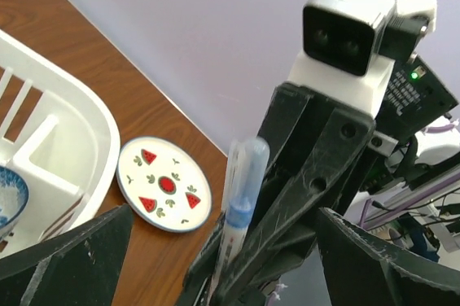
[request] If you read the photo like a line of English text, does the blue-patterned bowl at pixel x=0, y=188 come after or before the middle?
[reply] before
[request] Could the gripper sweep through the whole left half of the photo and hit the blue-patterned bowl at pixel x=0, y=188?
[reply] yes
